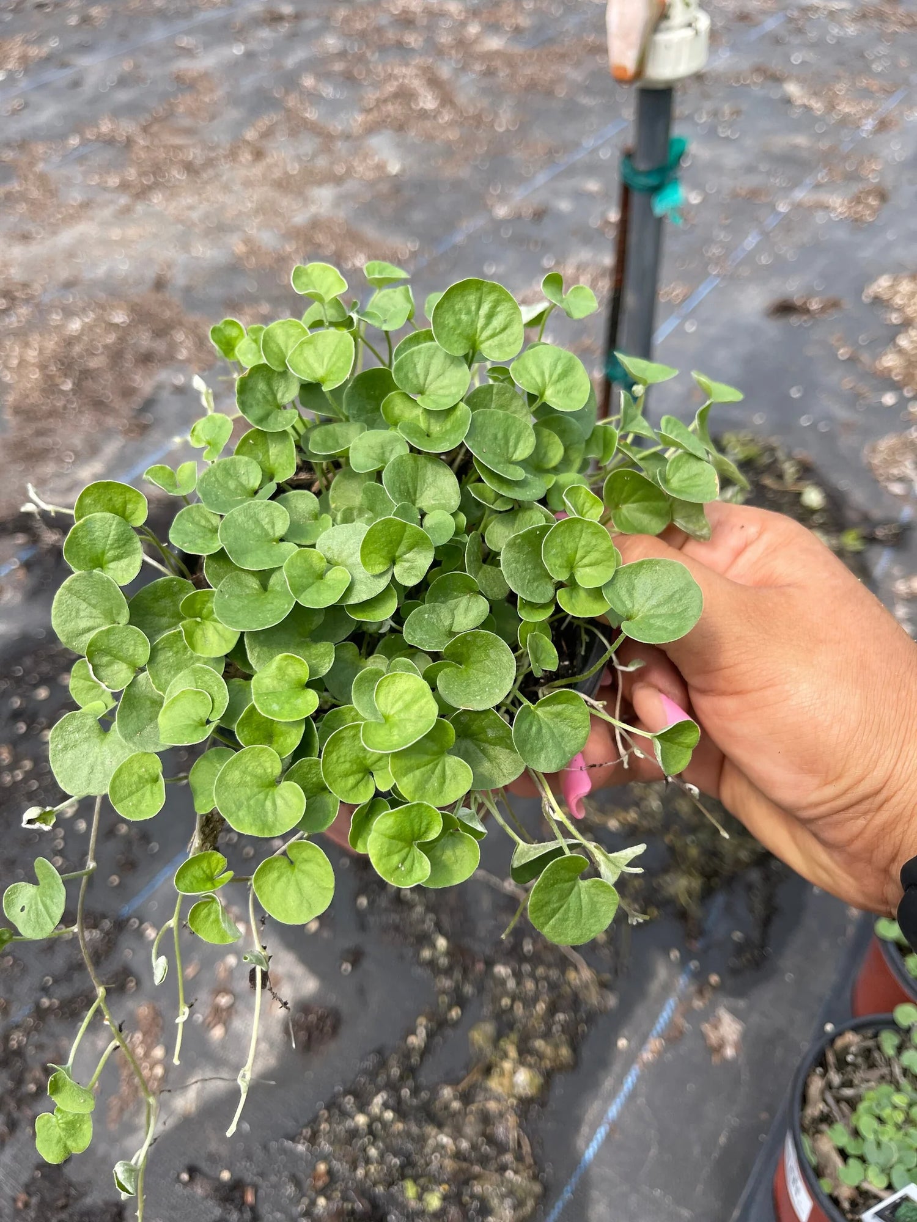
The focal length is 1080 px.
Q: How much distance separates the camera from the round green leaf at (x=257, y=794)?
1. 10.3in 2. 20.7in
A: 1
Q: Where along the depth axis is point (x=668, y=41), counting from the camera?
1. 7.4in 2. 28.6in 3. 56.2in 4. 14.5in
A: 4
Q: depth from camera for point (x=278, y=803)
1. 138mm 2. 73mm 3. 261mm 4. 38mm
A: 3
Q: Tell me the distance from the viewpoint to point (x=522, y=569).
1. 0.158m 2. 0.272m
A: 2
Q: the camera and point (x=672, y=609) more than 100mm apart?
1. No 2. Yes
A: 2
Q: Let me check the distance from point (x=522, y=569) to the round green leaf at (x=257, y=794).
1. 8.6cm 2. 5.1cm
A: 1
